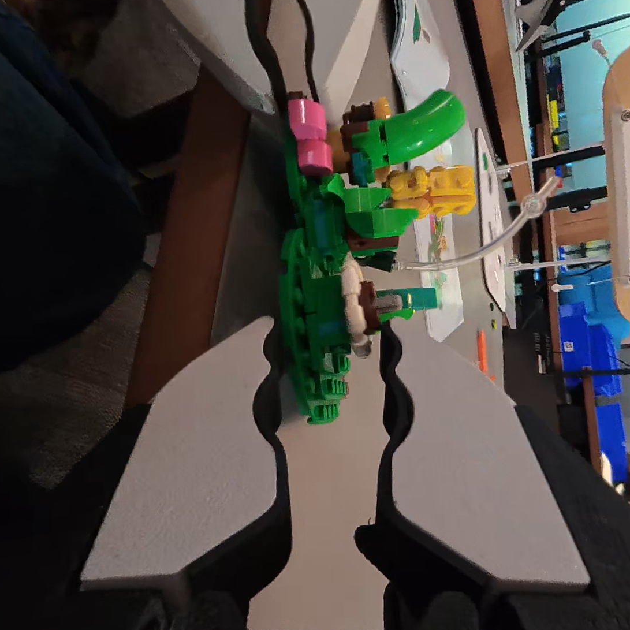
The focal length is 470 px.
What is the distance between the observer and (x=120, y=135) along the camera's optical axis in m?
0.978

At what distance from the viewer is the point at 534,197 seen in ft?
0.918

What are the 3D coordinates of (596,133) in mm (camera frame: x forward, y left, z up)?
(4445, -2695, 1699)

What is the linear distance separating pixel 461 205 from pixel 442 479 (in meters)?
0.123

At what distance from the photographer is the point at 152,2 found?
45.00 inches

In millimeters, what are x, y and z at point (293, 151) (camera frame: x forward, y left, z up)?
(151, 6, 50)

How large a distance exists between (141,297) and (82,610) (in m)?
1.025

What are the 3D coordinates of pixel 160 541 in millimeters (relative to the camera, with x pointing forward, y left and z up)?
(66, 22, -33)

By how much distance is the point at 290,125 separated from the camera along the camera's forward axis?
0.475ft

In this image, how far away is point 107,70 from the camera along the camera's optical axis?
3.332ft

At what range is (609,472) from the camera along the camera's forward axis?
177.1 centimetres

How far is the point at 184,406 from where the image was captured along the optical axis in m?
0.093

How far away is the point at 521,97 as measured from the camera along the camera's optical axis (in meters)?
0.831

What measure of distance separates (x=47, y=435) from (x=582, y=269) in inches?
91.30

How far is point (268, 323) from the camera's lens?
12.2 centimetres

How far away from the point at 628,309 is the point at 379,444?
526 mm
